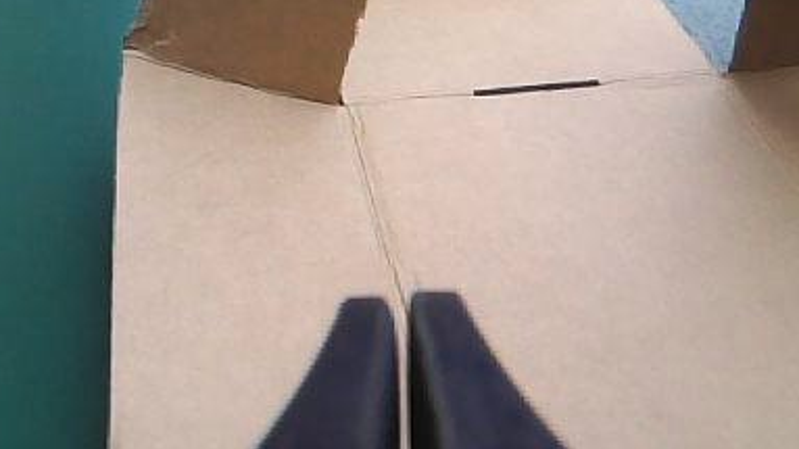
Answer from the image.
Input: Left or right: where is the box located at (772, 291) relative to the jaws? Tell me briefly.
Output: From what I can see, right.
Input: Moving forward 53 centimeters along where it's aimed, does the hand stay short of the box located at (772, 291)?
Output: No
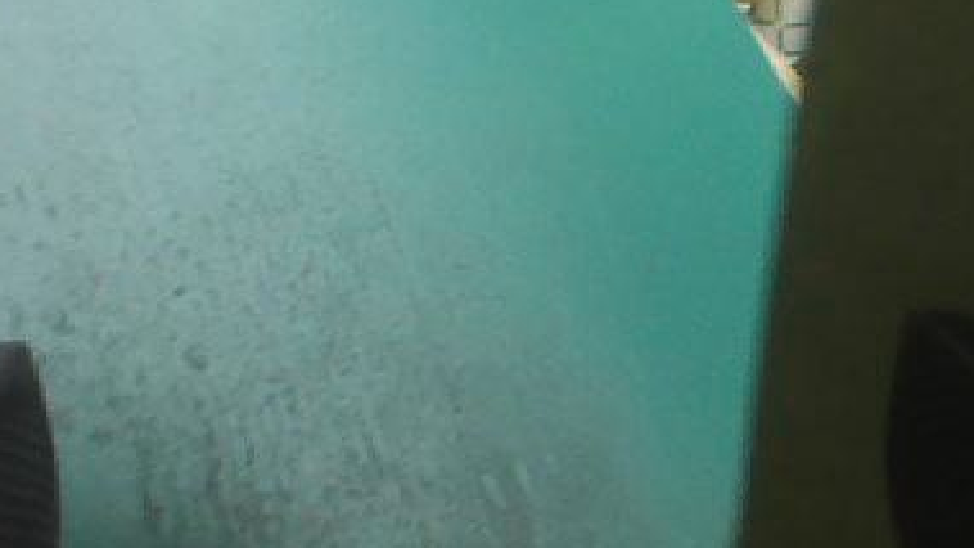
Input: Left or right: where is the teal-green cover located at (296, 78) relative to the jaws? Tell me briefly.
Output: From what I can see, left.
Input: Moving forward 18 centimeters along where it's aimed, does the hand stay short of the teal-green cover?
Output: Yes
